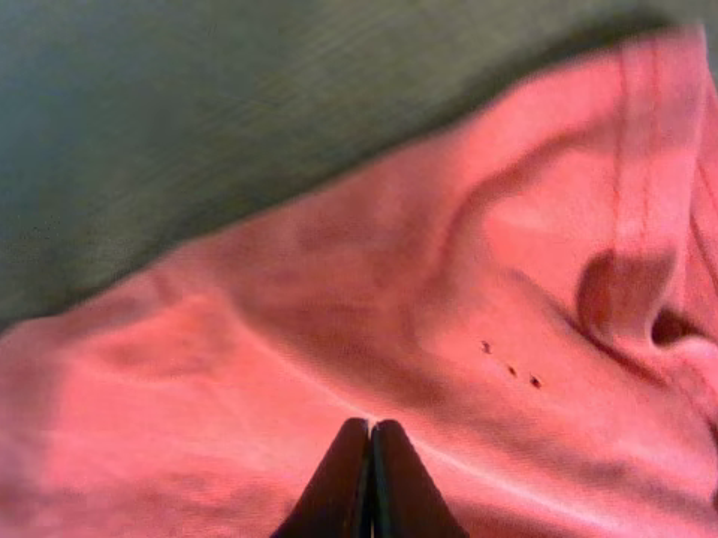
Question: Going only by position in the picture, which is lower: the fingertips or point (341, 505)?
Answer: In the picture, point (341, 505) appears lower than the fingertips.

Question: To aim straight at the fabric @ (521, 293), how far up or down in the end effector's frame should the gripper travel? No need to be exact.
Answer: Target offset 0.01 m up.

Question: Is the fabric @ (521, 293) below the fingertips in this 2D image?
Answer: No.

